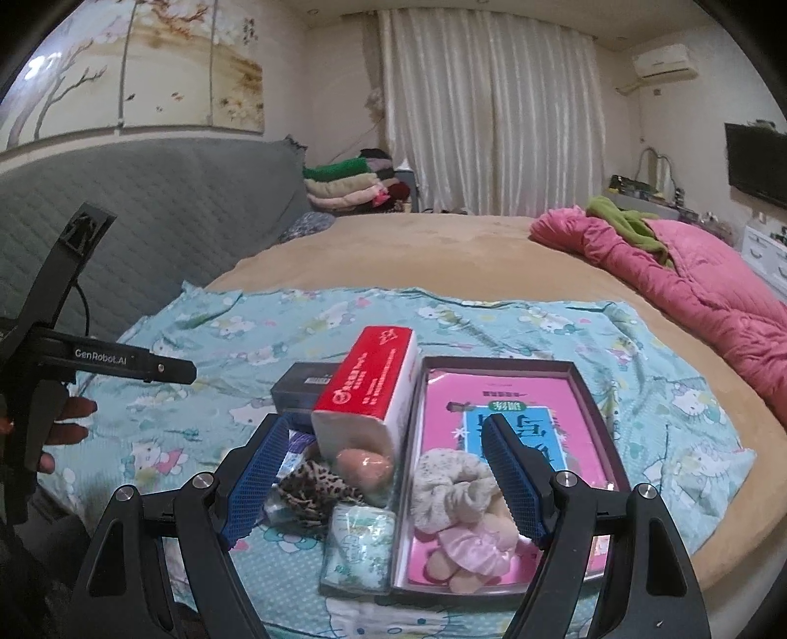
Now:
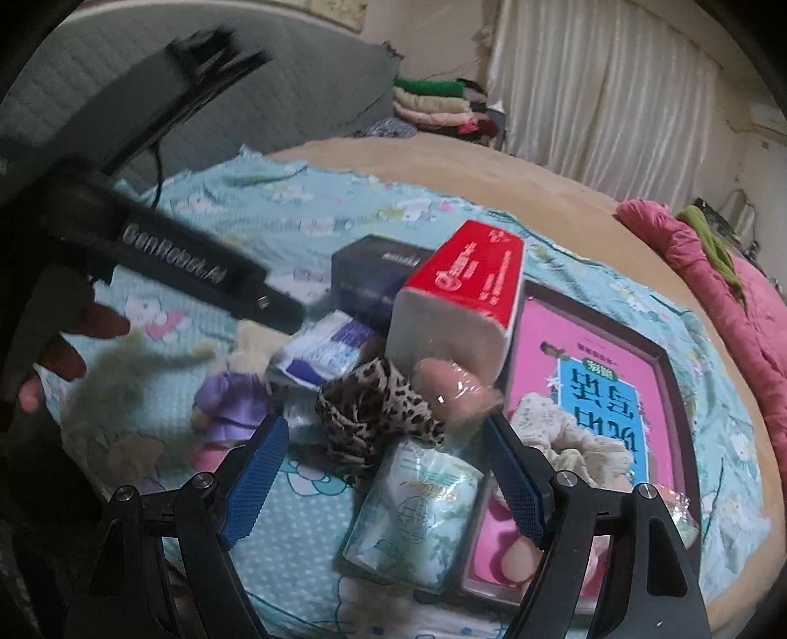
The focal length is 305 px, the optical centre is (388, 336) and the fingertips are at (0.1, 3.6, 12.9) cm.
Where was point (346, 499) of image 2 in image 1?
[318, 549]
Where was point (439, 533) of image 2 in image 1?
[372, 555]
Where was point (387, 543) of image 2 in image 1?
[341, 567]
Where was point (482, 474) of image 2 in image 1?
[396, 514]
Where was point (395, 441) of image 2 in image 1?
[332, 506]
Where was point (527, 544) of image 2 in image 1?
[440, 554]
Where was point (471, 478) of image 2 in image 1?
[387, 518]
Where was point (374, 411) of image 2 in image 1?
[314, 491]
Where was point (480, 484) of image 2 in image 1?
[397, 521]
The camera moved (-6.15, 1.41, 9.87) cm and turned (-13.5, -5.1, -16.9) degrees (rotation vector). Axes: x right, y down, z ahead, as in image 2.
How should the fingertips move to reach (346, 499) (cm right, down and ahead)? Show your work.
Match in image 1: (318, 549)
Lens distortion: too large to triangulate
Depth by eye ≈ 16.3 cm
Right of the camera ≈ -2.5 cm
Down from the camera ≈ 9.8 cm
From the fingertips = (right, down, depth) - fingertips = (-2.5, 9.8, 16.3) - (0.1, 3.6, 12.9) = (-2.6, 6.2, 3.4) cm
Between the fingers? no
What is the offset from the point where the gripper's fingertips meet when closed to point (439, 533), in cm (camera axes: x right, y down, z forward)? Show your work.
Match in image 1: (372, 555)
Lens distortion: too large to triangulate
Depth by eye ≈ 12.9 cm
Right of the camera ≈ 2.6 cm
Down from the camera ≈ 9.9 cm
From the fingertips = (right, down, depth) - fingertips = (2.6, 9.9, 12.9) - (0.1, 3.6, 12.9) = (2.5, 6.3, 0.0) cm
Between the fingers? no
